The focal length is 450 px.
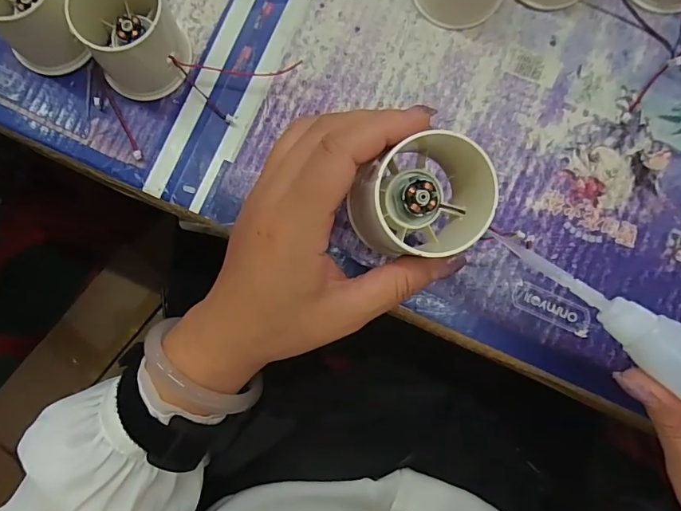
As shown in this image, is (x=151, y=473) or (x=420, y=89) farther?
(x=420, y=89)

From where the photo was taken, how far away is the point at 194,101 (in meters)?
0.271

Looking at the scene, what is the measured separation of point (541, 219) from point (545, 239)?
0.48 inches

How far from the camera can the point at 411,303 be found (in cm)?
26.8

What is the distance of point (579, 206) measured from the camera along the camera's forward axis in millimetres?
279

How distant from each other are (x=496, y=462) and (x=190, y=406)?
22.3 cm

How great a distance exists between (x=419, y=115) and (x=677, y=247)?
19.6cm

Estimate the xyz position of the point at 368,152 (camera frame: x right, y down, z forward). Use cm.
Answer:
(1.0, -4.1, 18.3)

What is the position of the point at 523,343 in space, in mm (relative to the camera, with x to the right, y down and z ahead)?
(105, 52, 271)

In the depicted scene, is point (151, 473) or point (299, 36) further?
point (299, 36)

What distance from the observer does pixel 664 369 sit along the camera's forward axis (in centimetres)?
18.2

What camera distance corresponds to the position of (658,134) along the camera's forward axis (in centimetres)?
28.8

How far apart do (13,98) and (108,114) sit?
0.062 m

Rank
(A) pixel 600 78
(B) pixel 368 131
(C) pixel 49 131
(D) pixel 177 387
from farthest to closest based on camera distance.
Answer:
(A) pixel 600 78, (C) pixel 49 131, (D) pixel 177 387, (B) pixel 368 131

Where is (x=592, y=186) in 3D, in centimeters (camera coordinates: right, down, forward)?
(14.6, -4.0, 28.1)

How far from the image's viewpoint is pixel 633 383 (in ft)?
0.621

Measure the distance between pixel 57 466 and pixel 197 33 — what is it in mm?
269

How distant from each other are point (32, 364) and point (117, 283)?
0.193 metres

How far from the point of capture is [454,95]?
0.933 ft

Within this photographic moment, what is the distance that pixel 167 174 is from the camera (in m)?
0.267

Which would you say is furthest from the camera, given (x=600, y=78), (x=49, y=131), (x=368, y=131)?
(x=600, y=78)

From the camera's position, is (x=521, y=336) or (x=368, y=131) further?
(x=521, y=336)

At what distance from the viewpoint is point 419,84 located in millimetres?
283
